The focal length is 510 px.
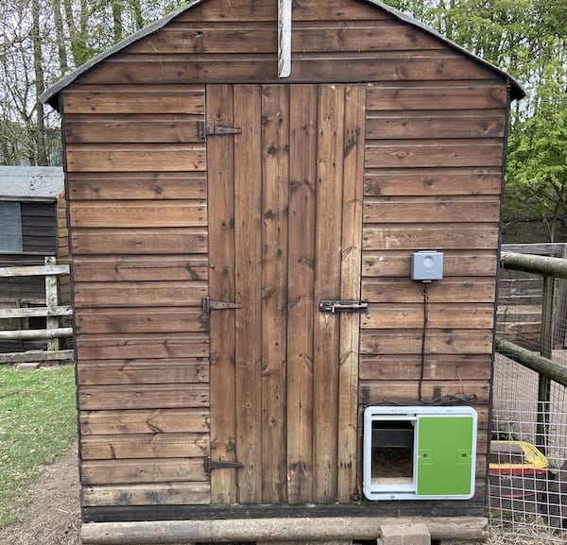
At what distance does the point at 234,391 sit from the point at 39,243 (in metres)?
7.64

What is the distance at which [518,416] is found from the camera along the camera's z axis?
15.4 ft

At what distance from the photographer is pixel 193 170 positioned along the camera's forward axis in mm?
3004

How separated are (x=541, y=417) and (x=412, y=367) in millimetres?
1473

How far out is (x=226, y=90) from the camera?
295 centimetres

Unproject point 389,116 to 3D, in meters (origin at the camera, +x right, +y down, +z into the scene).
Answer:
(0.62, -0.91, 2.97)

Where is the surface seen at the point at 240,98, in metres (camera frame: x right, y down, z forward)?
(-0.25, -1.01, 2.96)

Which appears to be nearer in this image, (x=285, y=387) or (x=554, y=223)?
(x=285, y=387)

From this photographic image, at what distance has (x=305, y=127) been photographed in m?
2.98

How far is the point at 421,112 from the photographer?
2.96 meters

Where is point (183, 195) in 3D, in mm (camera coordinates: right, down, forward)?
(-593, -461, 3020)

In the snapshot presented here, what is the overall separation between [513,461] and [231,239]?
2.46 meters

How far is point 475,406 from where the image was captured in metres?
3.14

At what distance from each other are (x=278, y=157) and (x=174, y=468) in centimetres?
202

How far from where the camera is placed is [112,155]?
9.82 feet

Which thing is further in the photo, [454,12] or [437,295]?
[454,12]

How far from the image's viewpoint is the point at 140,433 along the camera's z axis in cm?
316

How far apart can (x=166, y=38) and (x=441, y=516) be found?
333 cm

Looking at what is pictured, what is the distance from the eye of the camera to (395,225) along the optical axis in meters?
3.03

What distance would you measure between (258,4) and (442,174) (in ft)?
4.74

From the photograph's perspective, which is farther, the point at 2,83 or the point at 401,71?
the point at 2,83
